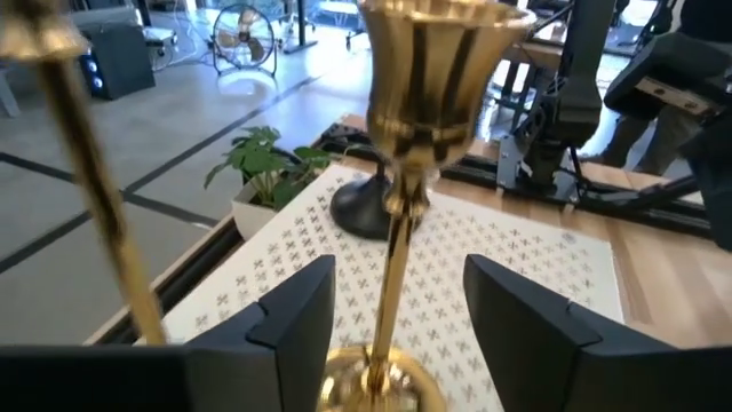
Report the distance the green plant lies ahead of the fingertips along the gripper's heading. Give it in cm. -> It's 32.7cm.
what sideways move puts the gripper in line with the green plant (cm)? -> Close to 11.3cm left.
